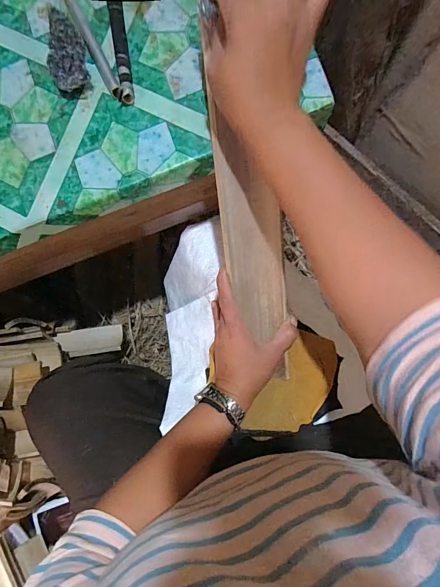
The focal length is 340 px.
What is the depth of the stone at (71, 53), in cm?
36.4
